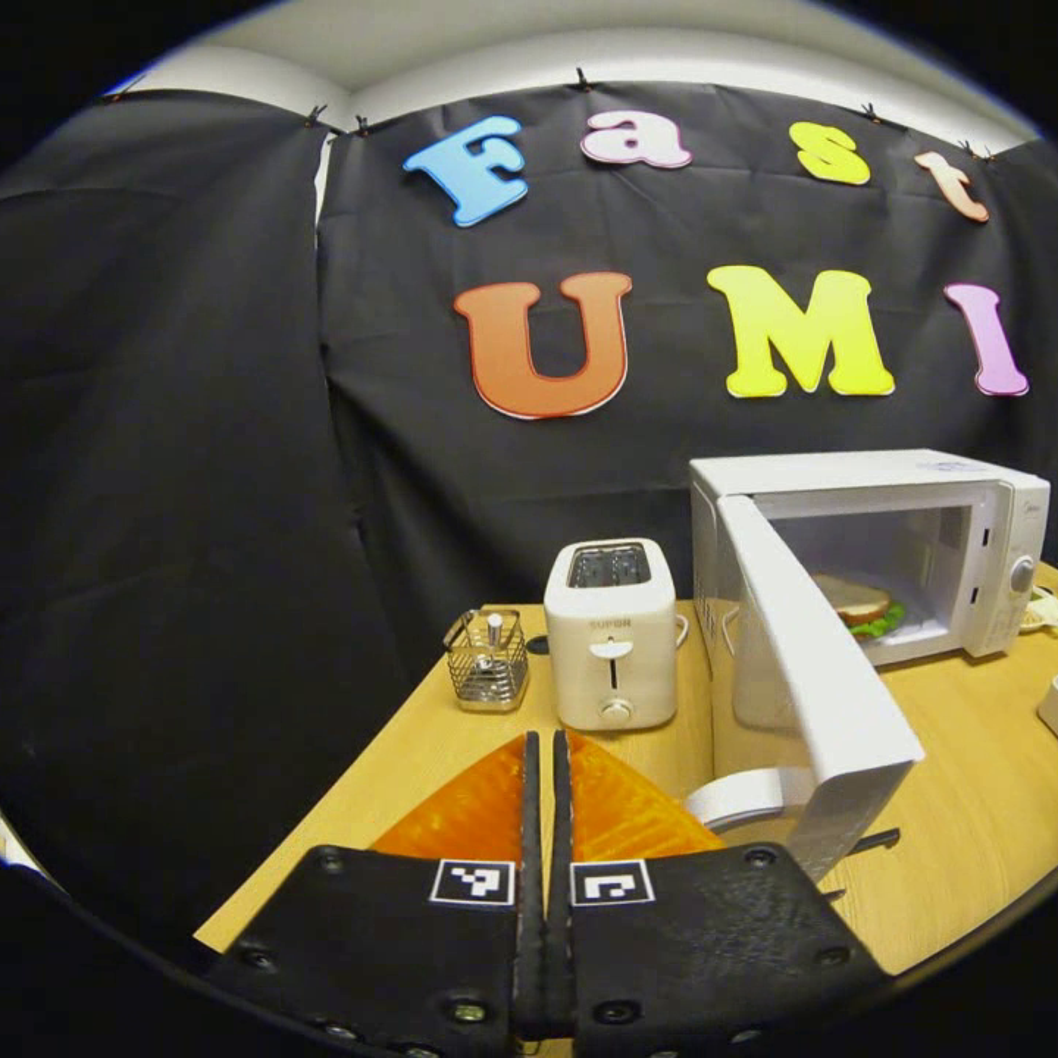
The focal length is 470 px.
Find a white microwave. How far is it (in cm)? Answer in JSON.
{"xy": [898, 548], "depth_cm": 51.5}
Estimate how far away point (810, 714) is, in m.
0.105
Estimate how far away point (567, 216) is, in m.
0.668
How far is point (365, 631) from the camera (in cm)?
78.1
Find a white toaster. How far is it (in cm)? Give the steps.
Location: (612, 578)
Endpoints: (549, 641), (676, 629)
Size in the image = √((676 − 549)² + (641 − 629)²) = 128 px
True size ≈ 11.0 cm
Distance = focal length × true size / size in the image = 470 × 11.0 / 128 = 40.4 cm
